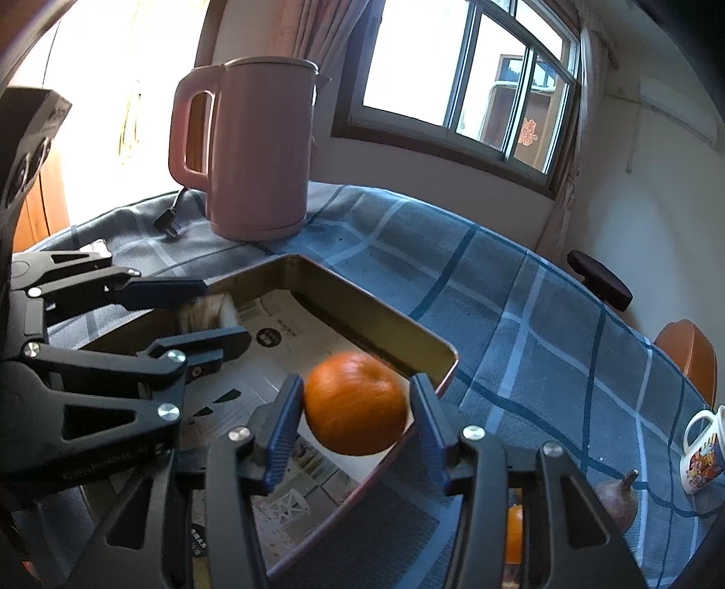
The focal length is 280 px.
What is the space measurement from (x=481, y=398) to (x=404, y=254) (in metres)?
0.186

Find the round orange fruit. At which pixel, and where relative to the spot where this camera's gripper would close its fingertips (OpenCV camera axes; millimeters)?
(355, 402), offset (-1, -3, -34)

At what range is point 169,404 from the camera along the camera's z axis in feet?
0.227

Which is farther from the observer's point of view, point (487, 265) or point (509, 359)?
point (487, 265)

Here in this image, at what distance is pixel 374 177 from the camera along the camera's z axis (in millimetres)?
1101

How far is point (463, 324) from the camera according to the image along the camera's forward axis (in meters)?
0.249

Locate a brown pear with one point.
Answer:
(614, 499)

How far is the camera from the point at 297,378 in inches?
4.38

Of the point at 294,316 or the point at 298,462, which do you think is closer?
the point at 298,462

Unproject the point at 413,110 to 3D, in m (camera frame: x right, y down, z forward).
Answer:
(0.282, -0.940, 1.038)

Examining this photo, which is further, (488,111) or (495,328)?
(488,111)

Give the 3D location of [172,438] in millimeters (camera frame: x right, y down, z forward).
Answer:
(-55, 39, 64)

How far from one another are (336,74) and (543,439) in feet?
3.750

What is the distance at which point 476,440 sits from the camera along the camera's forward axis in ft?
0.226

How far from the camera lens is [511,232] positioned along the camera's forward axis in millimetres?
1700

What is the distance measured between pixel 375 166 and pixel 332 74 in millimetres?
447

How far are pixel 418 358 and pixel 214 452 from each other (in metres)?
0.139

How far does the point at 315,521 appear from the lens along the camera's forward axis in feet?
0.344

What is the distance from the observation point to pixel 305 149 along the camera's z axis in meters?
0.292
